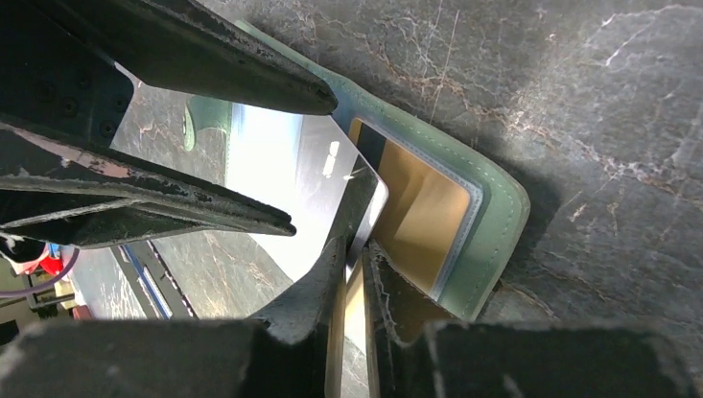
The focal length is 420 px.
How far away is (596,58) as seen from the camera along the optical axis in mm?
93

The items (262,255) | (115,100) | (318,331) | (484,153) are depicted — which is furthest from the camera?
(262,255)

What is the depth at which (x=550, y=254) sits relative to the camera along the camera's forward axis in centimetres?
11.2

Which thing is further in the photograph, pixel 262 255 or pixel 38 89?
pixel 262 255

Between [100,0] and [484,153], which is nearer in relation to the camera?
[100,0]

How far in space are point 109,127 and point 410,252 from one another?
0.112 metres

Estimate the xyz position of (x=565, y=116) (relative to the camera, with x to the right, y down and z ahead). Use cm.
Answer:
(5.3, -2.0, 10.1)

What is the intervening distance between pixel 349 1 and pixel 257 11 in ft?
0.200

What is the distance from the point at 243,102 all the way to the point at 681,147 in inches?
4.53

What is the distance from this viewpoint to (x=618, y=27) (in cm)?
8.9

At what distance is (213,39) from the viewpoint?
104mm

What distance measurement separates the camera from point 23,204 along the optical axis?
4.52 inches

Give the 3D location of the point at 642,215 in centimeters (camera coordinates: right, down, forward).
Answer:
(6.7, 0.4, 9.4)

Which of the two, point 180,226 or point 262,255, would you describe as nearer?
point 180,226

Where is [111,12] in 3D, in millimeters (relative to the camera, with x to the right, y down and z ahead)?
(-60, -46, 103)

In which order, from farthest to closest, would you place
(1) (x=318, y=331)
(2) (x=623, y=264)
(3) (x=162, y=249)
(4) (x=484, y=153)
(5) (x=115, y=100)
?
(3) (x=162, y=249)
(5) (x=115, y=100)
(4) (x=484, y=153)
(2) (x=623, y=264)
(1) (x=318, y=331)

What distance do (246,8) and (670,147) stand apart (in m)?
0.175

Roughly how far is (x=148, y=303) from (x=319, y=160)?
0.373 metres

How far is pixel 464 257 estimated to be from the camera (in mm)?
125

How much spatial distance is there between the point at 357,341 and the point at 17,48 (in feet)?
0.512

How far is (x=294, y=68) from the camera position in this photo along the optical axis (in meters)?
0.113

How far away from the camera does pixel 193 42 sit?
0.104m

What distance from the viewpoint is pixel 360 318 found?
173 millimetres
